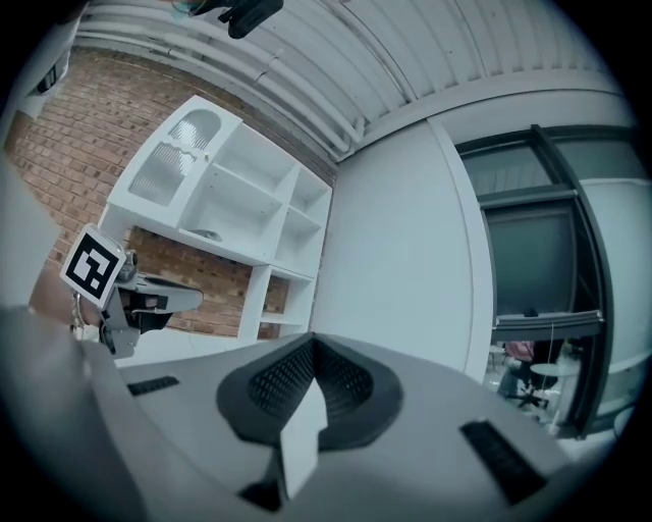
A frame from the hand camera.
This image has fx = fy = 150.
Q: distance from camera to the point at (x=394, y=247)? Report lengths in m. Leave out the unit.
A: 0.884
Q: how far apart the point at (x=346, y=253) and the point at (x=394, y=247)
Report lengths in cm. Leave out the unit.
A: 36.4
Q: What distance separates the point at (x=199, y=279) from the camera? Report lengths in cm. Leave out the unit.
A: 67.7
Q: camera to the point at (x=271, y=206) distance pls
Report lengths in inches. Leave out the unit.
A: 30.6
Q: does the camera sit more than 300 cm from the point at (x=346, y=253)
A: no
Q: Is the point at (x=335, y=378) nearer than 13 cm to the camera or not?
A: yes
